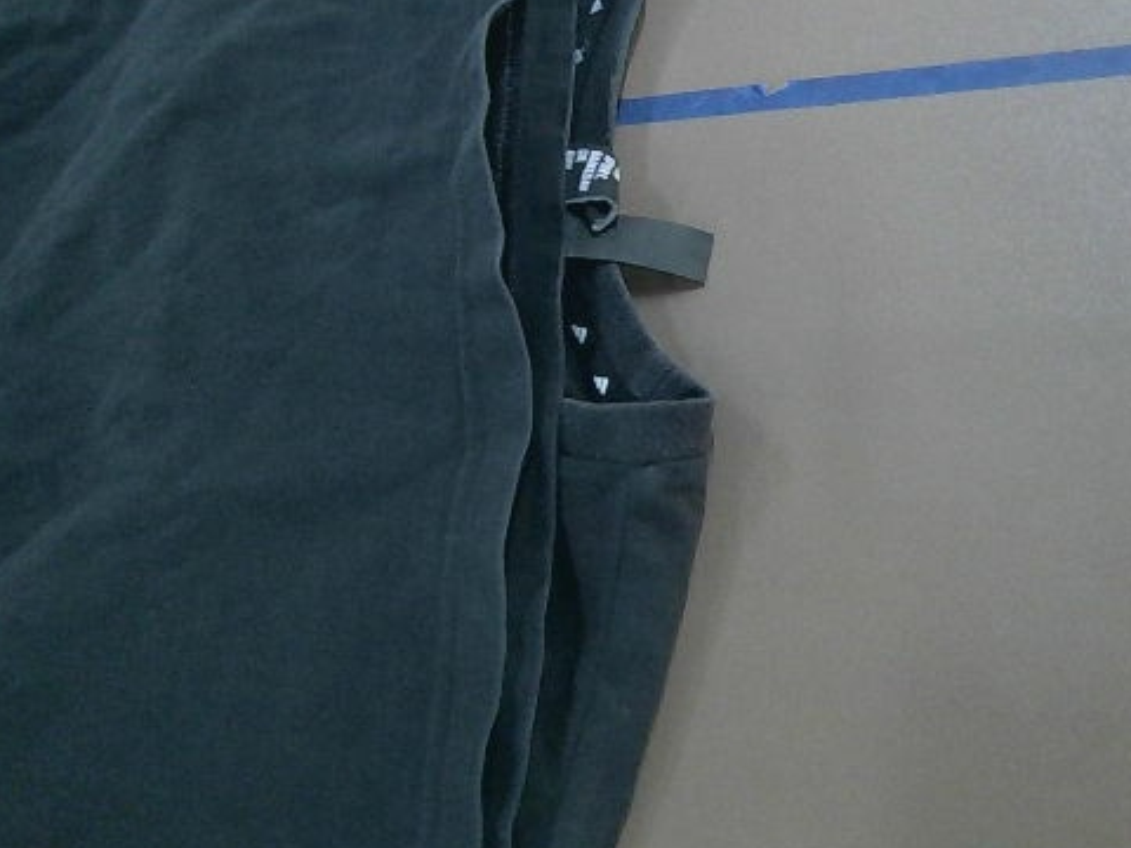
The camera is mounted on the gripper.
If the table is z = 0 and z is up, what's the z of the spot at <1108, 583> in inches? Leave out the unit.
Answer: 0
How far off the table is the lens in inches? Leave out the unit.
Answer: 10
